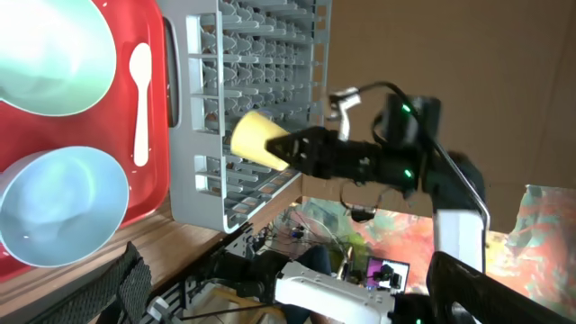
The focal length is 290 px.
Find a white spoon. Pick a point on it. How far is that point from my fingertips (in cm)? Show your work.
Where the fingertips would meet: at (285, 266), depth ≈ 9.5 cm
White spoon: at (140, 58), depth ≈ 36.4 cm
Forward = object depth − fingertip depth = 36.4 − 9.5 = 26.9 cm
Right of the fingertips ≈ -18.4 cm
Down from the fingertips ≈ -16.4 cm
Distance = √(forward² + right² + down²) = √(26.9² + (-18.4)² + (-16.4)²) = 36.5 cm
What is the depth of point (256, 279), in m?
0.51
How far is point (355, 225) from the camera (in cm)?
275.6
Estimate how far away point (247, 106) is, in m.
0.60
